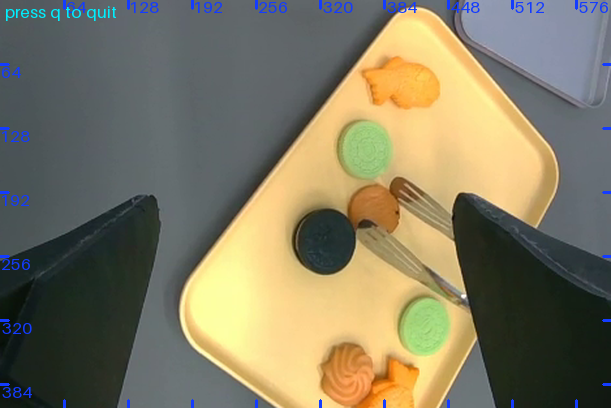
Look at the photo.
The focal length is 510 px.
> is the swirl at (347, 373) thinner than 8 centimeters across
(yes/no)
Yes
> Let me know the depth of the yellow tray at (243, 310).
Approx. 33.9 centimeters
